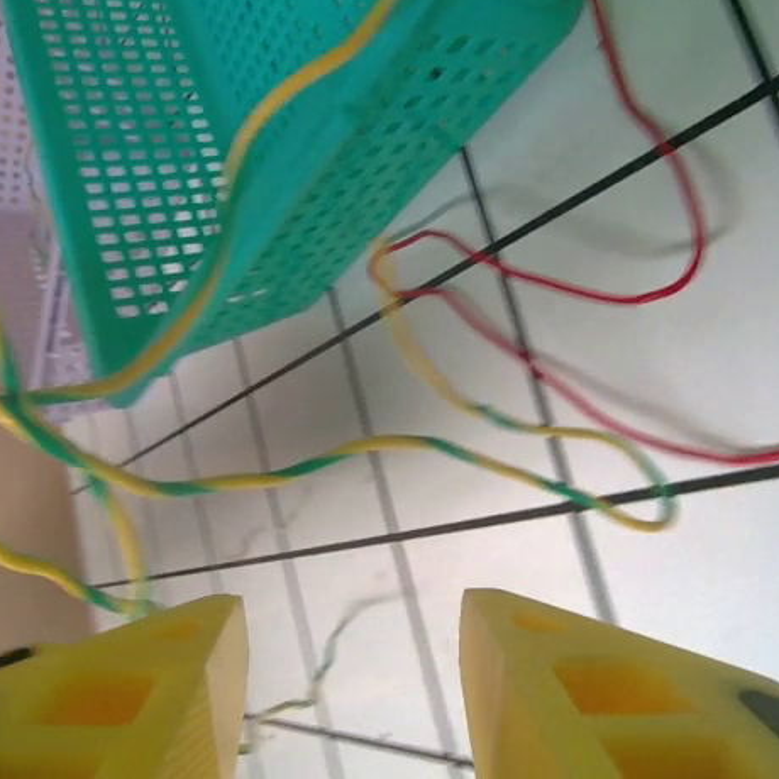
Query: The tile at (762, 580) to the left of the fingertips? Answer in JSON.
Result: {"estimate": false}
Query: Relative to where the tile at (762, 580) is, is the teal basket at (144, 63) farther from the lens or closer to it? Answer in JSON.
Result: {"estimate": "farther"}
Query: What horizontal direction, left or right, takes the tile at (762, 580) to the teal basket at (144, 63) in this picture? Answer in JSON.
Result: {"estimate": "left"}
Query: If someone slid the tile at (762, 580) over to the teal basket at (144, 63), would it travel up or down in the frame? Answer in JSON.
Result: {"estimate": "up"}
